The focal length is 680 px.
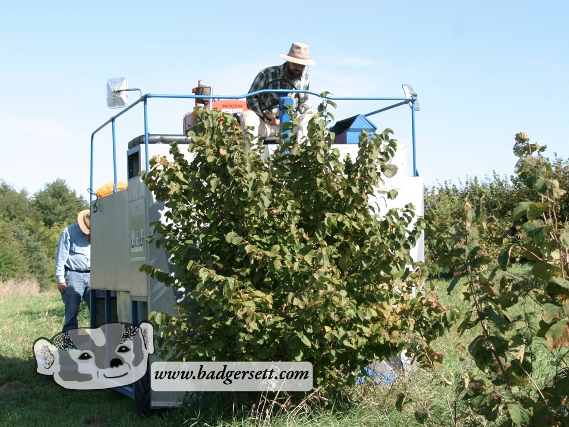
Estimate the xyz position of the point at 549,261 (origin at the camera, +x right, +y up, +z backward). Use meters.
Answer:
(1.31, -0.24, -3.34)

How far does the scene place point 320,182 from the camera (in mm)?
5340

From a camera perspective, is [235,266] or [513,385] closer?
[513,385]

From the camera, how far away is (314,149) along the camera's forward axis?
5.30 meters

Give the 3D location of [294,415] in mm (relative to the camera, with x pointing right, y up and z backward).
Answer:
(77, -1592, -5340)

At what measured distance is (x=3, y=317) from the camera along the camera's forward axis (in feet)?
53.0

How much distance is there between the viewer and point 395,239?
5.18m

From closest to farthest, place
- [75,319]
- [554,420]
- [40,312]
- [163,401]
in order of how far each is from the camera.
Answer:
[554,420] → [163,401] → [75,319] → [40,312]

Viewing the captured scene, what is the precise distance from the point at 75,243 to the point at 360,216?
6007 millimetres

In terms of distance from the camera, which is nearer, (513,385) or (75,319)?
(513,385)

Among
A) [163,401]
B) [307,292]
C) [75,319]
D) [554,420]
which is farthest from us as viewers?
[75,319]

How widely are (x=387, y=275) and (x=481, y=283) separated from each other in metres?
1.82

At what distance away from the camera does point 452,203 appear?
104 feet

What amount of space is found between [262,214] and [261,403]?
5.60ft

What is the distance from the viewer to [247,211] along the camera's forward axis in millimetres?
5359

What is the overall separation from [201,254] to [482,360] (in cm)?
265

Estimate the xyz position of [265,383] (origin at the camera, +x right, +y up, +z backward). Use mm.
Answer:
(-151, -1377, -5465)

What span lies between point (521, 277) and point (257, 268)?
221 centimetres

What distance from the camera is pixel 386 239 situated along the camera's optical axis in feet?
17.2

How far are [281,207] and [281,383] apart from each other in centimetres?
142

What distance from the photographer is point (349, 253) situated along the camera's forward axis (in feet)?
17.7

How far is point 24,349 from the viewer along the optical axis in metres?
10.8

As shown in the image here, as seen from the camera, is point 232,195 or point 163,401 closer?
point 232,195
